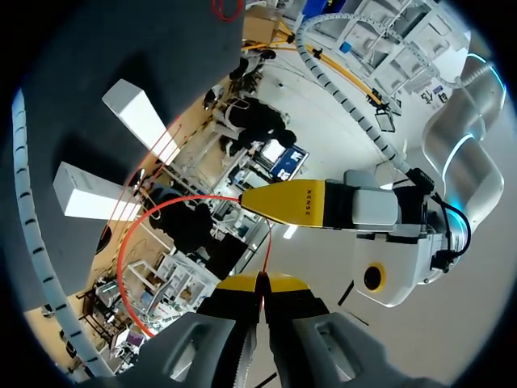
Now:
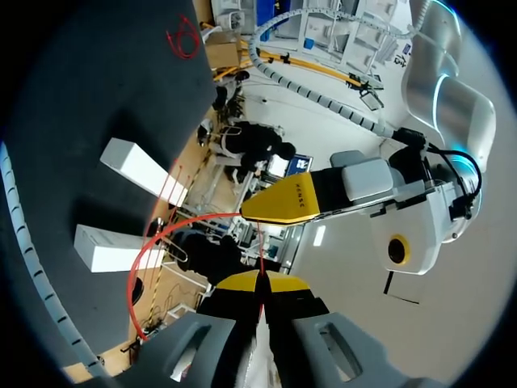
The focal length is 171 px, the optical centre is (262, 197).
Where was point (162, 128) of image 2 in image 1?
[174, 82]
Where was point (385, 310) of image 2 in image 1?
hidden
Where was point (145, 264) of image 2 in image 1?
[118, 215]
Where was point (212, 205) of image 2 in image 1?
[197, 170]
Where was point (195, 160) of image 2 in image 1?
[194, 121]
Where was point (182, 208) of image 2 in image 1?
[169, 166]
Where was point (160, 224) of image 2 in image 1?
[142, 175]
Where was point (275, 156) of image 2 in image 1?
[273, 140]
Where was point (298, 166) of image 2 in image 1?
[292, 157]
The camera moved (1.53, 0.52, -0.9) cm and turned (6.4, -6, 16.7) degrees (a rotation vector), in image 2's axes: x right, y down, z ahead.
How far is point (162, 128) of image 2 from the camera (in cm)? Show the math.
Same point in image 1: (174, 82)
Lens distortion: too large to triangulate
Depth ≈ 42.4 cm
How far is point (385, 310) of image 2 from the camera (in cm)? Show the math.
Same point in image 1: hidden, so can't triangulate
Depth ≈ 114.1 cm
